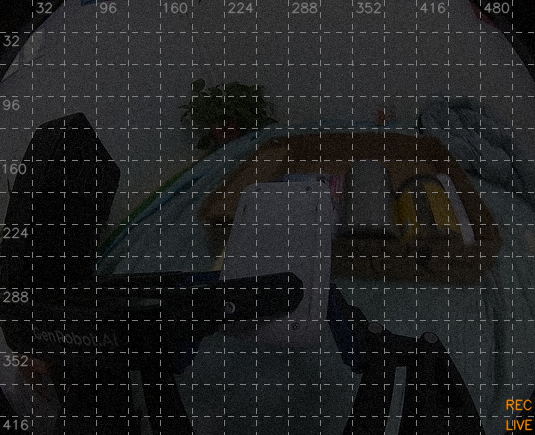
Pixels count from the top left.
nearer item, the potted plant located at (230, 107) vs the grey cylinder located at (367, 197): The grey cylinder
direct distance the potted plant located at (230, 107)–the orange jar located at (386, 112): 26.2 in
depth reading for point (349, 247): 8.7 in
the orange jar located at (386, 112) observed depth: 25.0 in
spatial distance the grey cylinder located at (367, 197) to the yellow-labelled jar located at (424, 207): 2.9 in
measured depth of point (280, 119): 36.9 in
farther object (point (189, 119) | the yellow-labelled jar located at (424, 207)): Point (189, 119)
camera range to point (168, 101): 28.2 in
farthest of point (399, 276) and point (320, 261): Point (399, 276)
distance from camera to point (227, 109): 30.2 in
